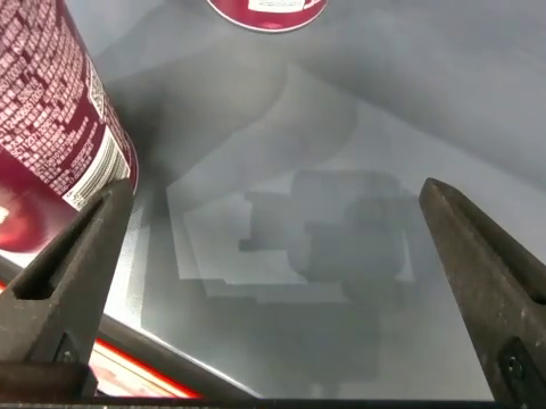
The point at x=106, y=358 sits 13.3 cm from the camera.
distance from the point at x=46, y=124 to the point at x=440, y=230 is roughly 11.2 cm
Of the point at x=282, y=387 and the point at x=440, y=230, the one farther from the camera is the point at x=282, y=387.
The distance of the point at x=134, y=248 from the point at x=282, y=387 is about 7.8 cm.
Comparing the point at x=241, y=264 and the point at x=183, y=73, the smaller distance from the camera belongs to the point at x=241, y=264.
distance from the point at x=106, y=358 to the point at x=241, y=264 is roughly 6.1 cm
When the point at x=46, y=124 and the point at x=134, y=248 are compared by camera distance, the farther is the point at x=134, y=248.
